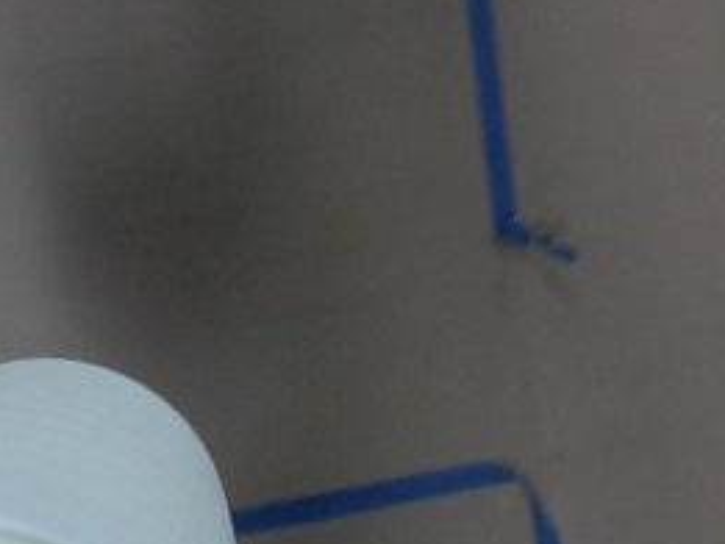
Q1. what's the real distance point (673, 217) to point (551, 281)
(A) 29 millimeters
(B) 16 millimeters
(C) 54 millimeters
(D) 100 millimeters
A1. (C) 54 millimeters

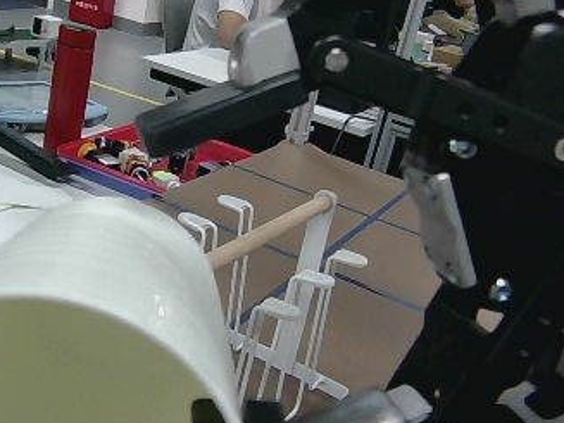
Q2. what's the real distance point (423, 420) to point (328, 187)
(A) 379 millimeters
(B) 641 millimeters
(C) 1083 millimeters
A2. (C) 1083 millimeters

